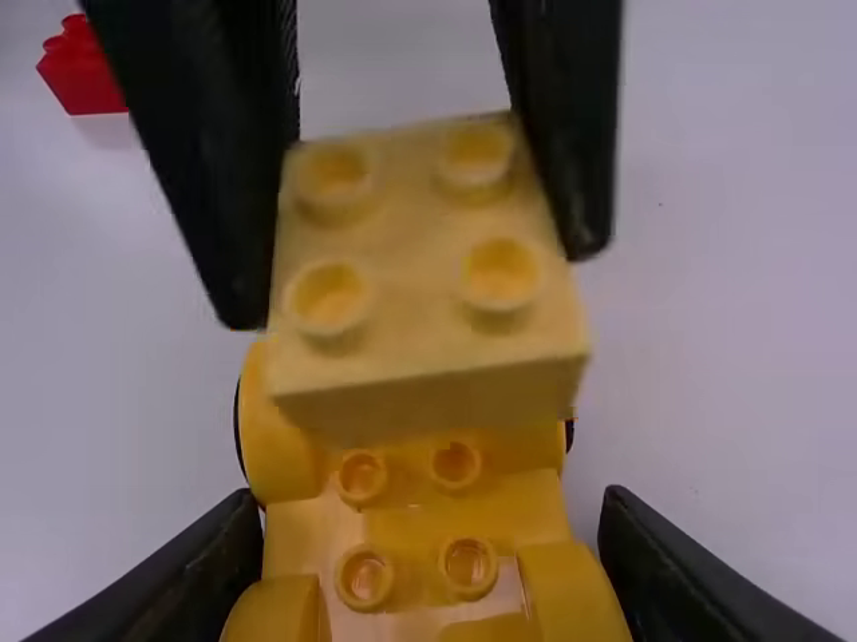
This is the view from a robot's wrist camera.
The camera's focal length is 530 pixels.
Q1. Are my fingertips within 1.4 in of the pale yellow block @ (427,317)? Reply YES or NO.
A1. NO

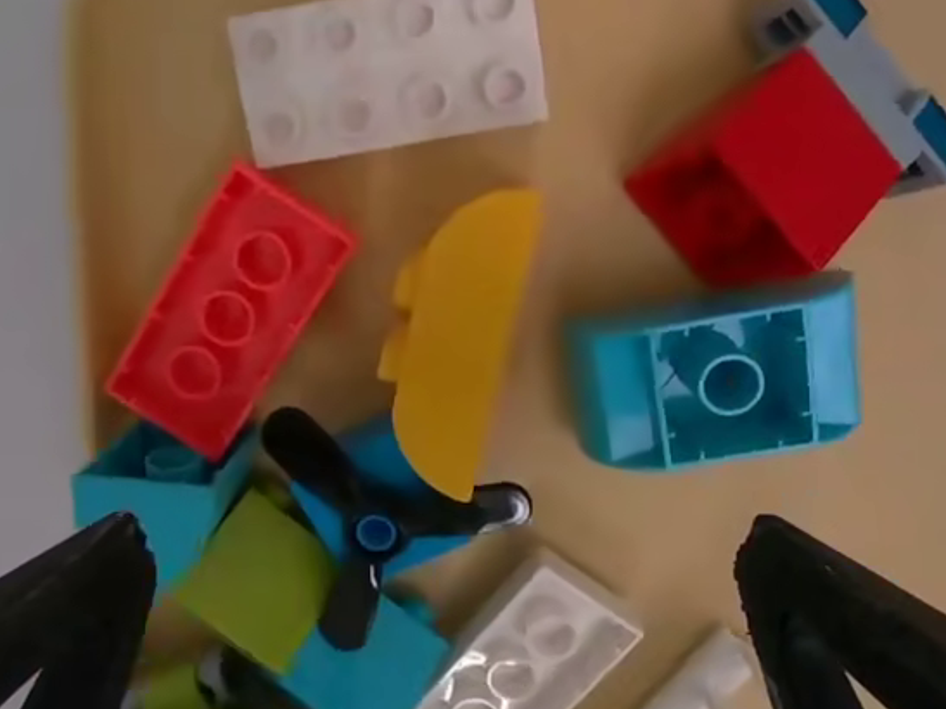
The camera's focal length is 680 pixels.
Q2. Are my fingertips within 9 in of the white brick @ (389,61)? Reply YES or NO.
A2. YES

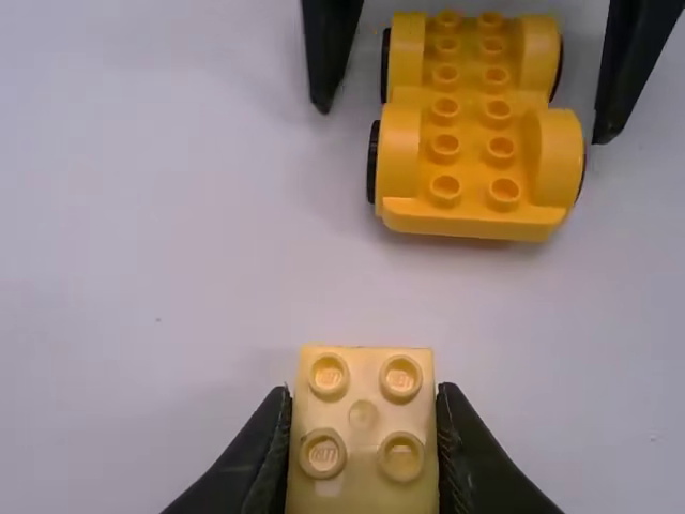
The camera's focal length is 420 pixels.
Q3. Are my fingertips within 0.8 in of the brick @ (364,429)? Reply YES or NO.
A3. YES

